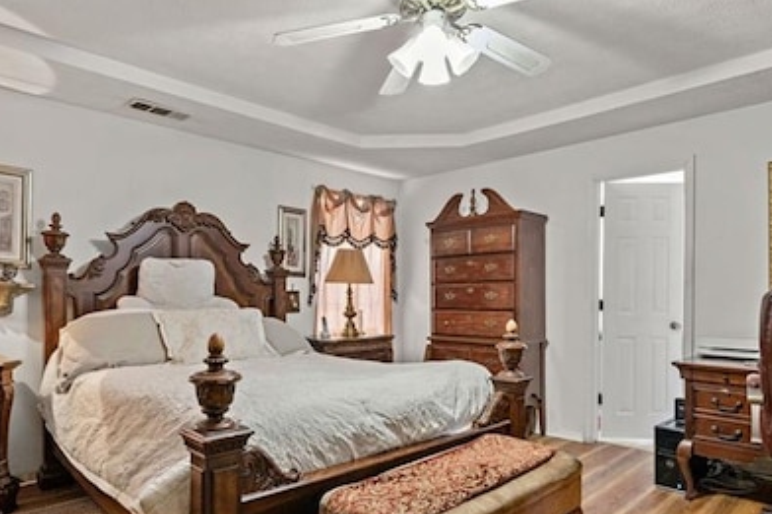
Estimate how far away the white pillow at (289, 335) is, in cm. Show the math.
Endpoints: (266, 317), (303, 352)
Real span ≈ 38.2 cm
Span in the image = √((303 - 266)² + (352 - 317)²) = 51 px
Focal length ≈ 530 px
Depth = focal length · real span / span in the image = 530 · 38.2 / 51 = 397.0 cm
